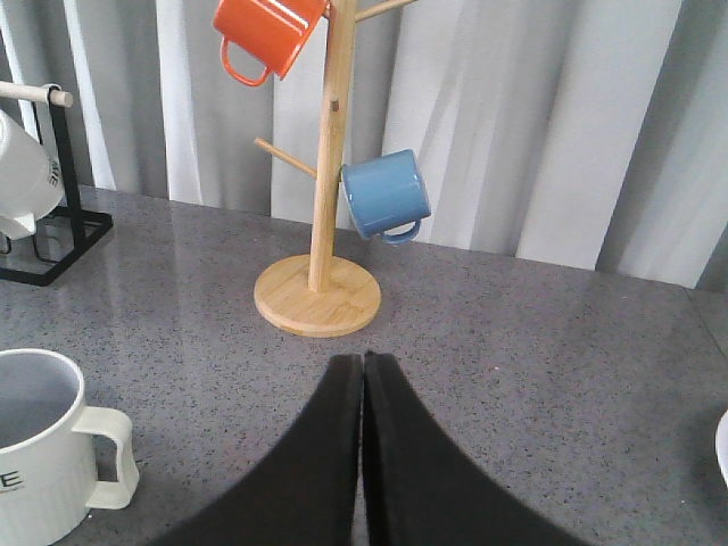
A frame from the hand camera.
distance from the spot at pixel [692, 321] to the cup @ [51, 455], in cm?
62.3 cm.

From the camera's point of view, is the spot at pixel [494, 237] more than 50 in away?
Nope.

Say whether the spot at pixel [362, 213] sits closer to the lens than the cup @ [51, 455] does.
Nope.

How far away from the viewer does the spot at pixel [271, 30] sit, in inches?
16.5 in.

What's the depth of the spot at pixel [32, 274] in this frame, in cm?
54.5 cm.

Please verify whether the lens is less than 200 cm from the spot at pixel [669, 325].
Yep.

